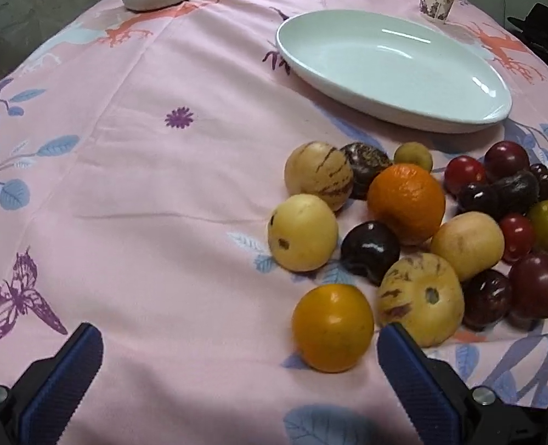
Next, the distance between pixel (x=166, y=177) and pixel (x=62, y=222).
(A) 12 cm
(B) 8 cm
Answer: B
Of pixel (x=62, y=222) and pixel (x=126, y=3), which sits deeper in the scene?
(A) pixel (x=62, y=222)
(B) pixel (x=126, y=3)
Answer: B
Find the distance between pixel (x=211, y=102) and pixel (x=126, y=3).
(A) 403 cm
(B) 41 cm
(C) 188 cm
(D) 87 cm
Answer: B
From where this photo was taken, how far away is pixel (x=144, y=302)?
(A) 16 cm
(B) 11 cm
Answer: A
